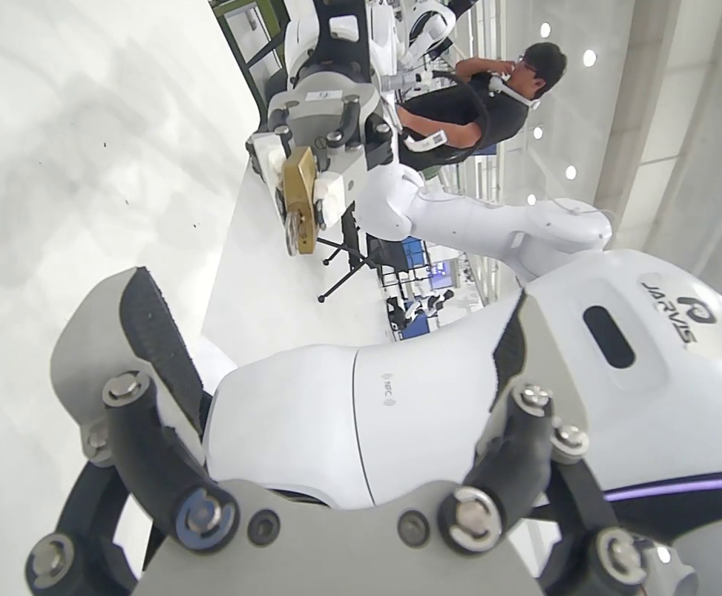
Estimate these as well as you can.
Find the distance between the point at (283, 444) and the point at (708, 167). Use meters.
Approximately 4.103 m.

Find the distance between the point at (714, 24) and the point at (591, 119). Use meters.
Approximately 1.550 m.

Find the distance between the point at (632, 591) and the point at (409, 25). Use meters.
Approximately 2.692 m.

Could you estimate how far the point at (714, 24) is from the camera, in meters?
It's about 2.341 m away.

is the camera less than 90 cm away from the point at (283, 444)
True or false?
true

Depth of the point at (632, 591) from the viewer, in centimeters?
Looks like 5.8 cm.

